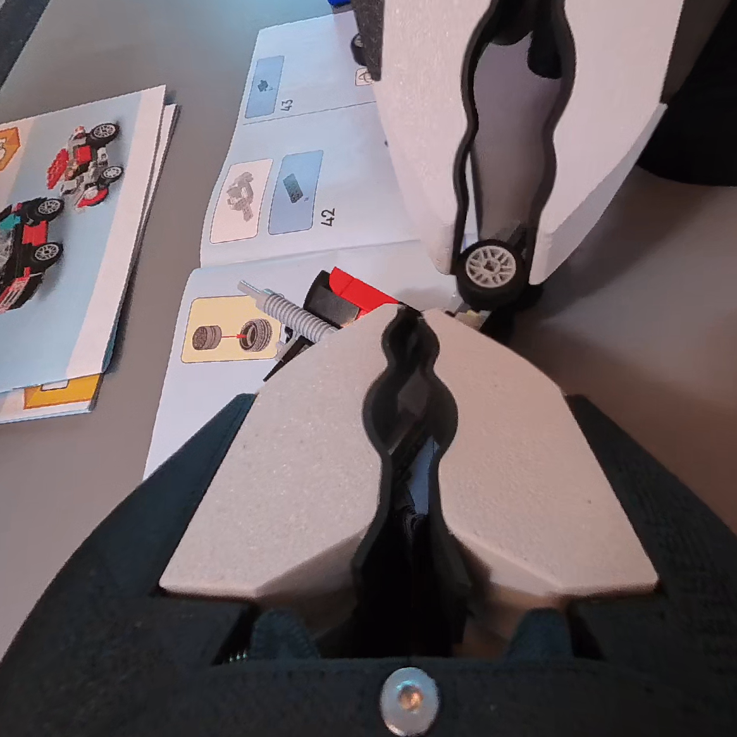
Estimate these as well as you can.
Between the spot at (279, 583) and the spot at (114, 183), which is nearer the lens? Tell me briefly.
It looks like the spot at (279, 583) is nearer.
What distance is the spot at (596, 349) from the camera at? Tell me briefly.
6.8 inches, roughly.
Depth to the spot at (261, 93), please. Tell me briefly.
Somewhere near 11.6 inches.
